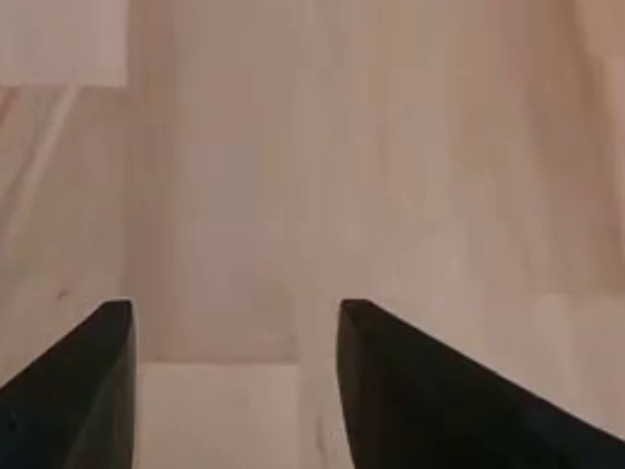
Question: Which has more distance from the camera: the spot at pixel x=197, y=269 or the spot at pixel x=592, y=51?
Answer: The spot at pixel x=592, y=51.

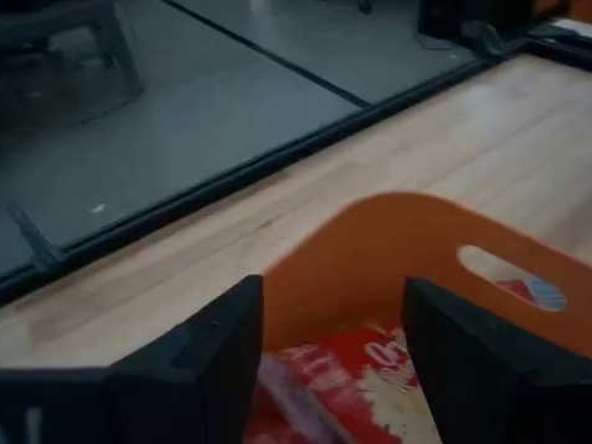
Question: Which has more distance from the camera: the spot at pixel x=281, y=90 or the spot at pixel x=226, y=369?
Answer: The spot at pixel x=281, y=90.

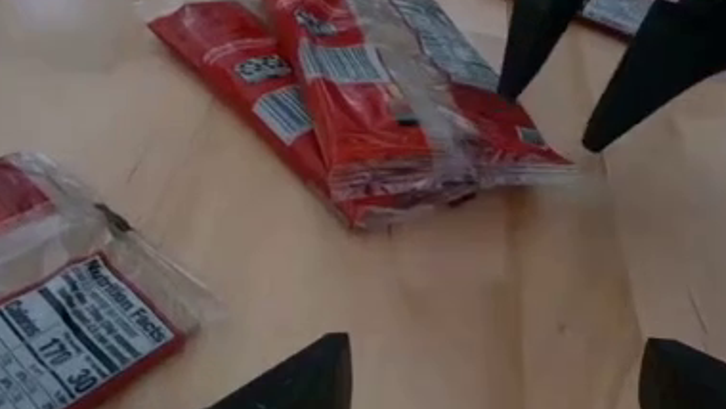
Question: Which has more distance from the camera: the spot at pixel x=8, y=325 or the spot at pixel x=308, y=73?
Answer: The spot at pixel x=308, y=73.

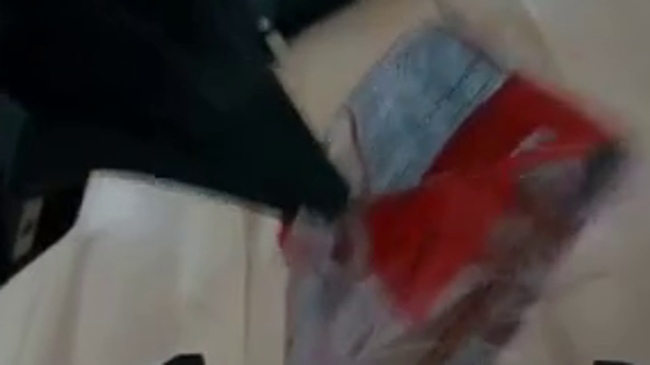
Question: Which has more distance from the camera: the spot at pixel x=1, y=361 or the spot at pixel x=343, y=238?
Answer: The spot at pixel x=1, y=361.

